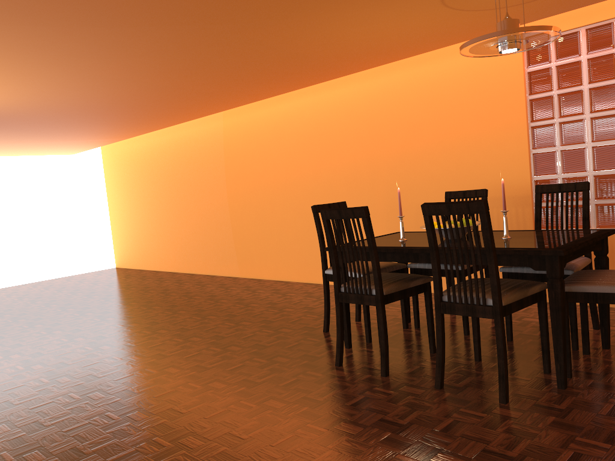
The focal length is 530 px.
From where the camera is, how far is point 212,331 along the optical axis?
363 centimetres

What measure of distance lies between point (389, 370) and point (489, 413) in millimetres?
635

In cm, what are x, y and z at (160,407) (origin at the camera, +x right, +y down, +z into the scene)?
(-66, 79, 238)

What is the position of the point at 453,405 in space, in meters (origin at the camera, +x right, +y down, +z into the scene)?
(0.58, 0.69, 2.10)

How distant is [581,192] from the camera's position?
333 centimetres

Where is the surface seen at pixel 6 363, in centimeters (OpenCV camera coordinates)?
(-188, 83, 334)

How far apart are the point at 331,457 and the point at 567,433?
802 mm

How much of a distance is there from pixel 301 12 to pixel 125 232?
5945 mm

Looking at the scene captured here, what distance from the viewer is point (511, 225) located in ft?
12.0

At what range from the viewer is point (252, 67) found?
3.43m

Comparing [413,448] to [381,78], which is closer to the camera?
[413,448]

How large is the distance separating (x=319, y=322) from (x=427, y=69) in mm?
2023

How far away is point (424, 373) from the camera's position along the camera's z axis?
2.48 m

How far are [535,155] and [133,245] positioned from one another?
18.9ft

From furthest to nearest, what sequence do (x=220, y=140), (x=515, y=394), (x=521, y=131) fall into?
(x=220, y=140) > (x=521, y=131) > (x=515, y=394)

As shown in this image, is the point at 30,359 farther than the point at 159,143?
No

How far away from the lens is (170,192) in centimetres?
671

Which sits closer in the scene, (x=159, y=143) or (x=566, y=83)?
(x=566, y=83)

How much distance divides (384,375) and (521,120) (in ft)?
6.70

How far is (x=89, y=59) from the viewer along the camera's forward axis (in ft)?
9.47

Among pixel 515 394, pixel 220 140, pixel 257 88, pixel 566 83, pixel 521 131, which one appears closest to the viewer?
pixel 515 394

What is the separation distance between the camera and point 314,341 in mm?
3158

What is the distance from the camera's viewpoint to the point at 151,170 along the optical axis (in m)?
6.98
